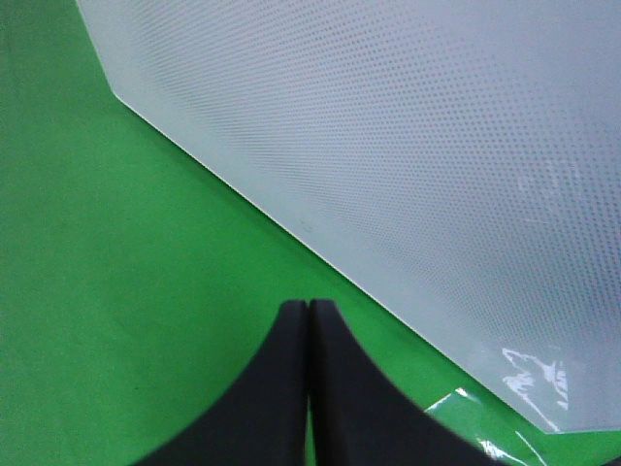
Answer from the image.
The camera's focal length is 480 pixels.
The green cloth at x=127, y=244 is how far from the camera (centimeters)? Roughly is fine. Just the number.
31

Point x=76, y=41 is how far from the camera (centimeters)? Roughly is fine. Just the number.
38

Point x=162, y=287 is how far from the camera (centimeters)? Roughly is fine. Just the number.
30

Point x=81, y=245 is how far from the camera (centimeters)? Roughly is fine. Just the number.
31

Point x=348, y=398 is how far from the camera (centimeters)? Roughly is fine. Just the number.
8

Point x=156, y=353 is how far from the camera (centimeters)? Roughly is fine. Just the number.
28

